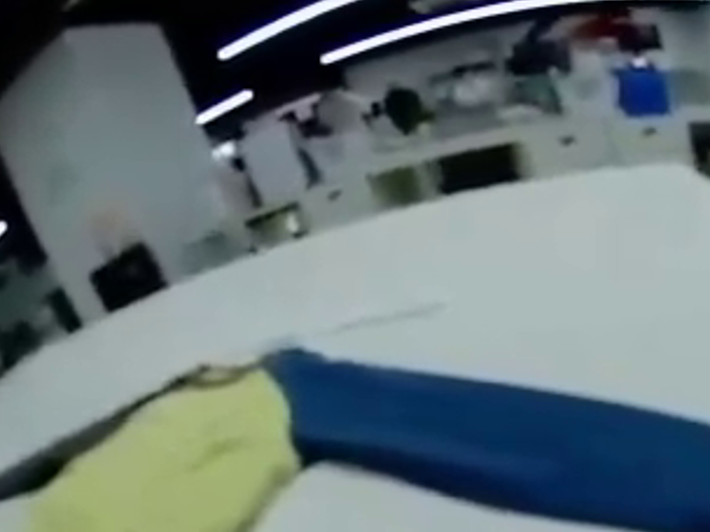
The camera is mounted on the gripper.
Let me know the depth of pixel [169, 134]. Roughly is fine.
Roughly 3.3 metres

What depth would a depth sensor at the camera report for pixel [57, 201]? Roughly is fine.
Roughly 2.9 metres

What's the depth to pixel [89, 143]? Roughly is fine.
Roughly 2.8 metres

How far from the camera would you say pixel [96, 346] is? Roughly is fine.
Roughly 1.1 metres

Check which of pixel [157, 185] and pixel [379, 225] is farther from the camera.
Pixel [157, 185]

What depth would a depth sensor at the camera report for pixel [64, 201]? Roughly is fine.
Roughly 2.9 metres

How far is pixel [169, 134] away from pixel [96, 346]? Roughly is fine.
Roughly 2.6 metres

